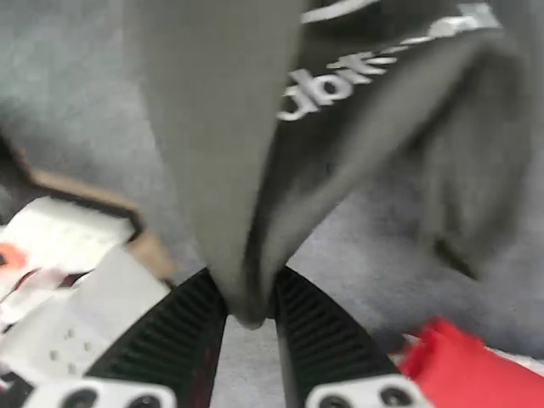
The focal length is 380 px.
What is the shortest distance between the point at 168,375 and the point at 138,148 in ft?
0.477

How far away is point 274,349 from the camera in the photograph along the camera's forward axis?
0.264 meters

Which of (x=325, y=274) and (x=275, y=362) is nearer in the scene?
(x=325, y=274)

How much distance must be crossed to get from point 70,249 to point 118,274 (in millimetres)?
30

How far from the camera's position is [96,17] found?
6.75 inches

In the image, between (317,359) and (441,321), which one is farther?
(441,321)

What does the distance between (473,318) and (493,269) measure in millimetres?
38

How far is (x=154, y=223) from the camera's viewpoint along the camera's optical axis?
22.2 centimetres

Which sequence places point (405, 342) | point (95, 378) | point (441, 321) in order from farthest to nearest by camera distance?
point (405, 342) > point (441, 321) > point (95, 378)

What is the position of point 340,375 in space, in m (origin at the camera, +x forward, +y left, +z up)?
(0.082, -0.013, -0.037)

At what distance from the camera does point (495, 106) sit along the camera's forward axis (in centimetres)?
16.3

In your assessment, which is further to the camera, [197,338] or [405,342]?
[405,342]

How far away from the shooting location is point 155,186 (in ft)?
0.690

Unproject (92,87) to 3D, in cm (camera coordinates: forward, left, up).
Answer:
(18.7, 9.2, 5.7)

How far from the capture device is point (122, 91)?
187mm

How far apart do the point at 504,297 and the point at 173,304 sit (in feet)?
0.661

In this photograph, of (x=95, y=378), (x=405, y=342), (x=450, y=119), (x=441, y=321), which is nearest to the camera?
(x=95, y=378)

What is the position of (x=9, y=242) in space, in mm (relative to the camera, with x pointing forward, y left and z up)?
(208, 147, -21)

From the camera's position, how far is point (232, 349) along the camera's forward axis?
10.60 inches

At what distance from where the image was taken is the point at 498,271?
216 mm

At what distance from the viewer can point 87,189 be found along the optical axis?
0.707 feet

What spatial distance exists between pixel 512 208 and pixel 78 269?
0.773 feet

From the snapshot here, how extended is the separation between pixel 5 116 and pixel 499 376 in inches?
11.02
